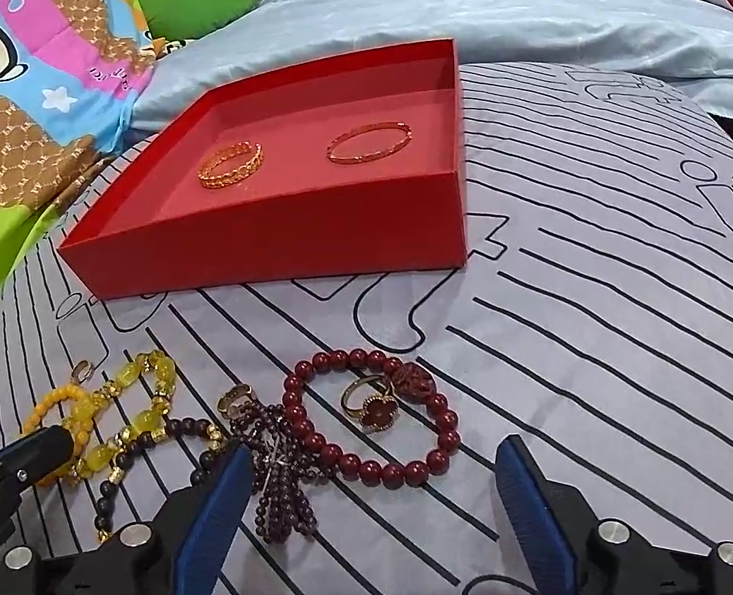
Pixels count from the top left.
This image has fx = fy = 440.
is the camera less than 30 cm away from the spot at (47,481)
Yes.
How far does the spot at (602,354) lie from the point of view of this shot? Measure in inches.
5.8 in.
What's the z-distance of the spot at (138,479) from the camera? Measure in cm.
16.0 cm.
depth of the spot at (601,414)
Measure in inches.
5.2 in.
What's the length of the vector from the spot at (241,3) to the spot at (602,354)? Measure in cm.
125.5 cm.
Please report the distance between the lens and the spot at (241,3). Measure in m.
0.973 m.
